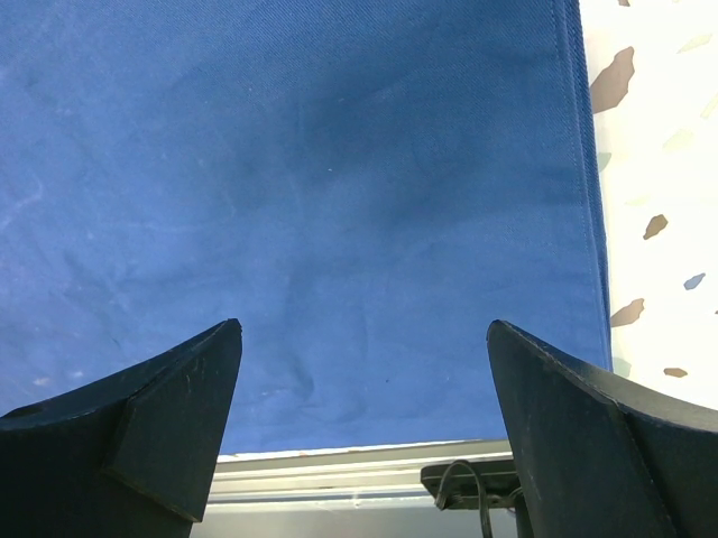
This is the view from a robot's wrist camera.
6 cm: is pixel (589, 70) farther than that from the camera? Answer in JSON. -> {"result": true}
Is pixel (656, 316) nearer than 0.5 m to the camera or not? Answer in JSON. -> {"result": true}
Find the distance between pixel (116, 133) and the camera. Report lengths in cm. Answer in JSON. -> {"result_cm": 17.1}
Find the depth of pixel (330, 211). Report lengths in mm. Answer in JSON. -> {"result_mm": 183}
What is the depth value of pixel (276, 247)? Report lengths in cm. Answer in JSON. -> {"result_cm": 20.0}
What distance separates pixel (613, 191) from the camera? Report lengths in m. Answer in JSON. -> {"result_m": 0.174}
